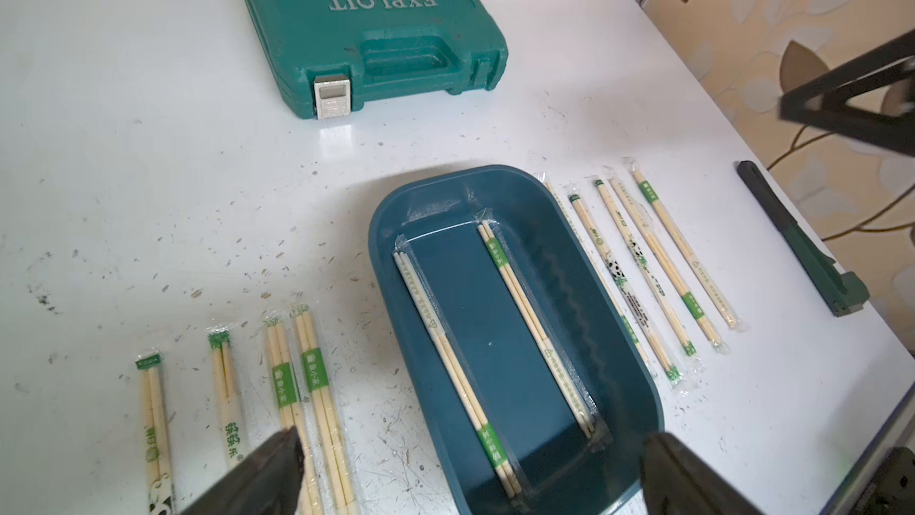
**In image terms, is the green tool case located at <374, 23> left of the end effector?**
Yes

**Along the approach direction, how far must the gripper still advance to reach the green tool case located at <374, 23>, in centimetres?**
34.3 centimetres

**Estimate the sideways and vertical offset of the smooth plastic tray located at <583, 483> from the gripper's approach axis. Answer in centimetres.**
Right by 8.0 centimetres / down by 17.5 centimetres

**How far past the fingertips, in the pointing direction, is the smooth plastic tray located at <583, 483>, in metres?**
0.098 metres

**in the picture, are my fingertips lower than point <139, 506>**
No

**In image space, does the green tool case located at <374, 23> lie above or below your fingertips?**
Above

